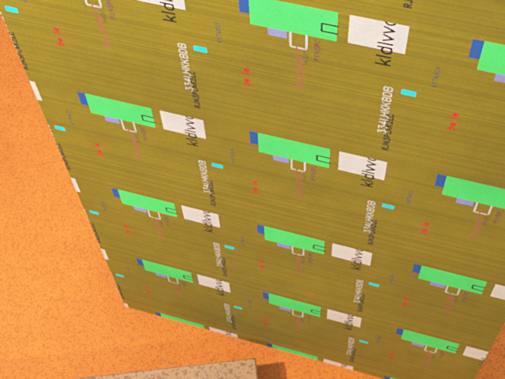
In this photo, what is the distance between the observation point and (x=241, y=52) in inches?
10.47

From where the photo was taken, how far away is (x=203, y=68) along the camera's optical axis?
0.915 feet

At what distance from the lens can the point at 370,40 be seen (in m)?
0.244

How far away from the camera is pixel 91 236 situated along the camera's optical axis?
1.723 feet

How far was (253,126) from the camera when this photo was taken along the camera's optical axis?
0.299m

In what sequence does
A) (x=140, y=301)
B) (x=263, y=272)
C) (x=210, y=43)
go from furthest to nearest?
(x=140, y=301)
(x=263, y=272)
(x=210, y=43)

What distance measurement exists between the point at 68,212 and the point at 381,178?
0.287m

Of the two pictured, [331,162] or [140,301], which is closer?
[331,162]

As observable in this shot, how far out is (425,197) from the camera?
30.3 centimetres

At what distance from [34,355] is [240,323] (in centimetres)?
12.4

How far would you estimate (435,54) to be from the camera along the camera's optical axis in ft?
0.788

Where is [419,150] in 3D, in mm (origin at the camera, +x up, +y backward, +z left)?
(13, -281, -56)

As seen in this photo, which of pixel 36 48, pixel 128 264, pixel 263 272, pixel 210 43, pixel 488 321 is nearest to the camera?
pixel 210 43

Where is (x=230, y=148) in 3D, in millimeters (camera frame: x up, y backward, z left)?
(15, -316, 9)

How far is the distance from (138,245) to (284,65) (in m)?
0.179

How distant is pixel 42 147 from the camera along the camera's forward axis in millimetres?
564

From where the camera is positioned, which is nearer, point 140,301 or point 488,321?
point 488,321

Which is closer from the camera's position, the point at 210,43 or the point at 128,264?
the point at 210,43

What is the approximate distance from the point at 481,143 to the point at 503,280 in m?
0.090

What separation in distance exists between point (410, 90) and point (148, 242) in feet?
0.627

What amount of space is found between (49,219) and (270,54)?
1.012 feet

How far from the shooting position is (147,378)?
450 mm

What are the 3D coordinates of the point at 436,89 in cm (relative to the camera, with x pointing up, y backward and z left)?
(3.0, -25.3, -5.6)
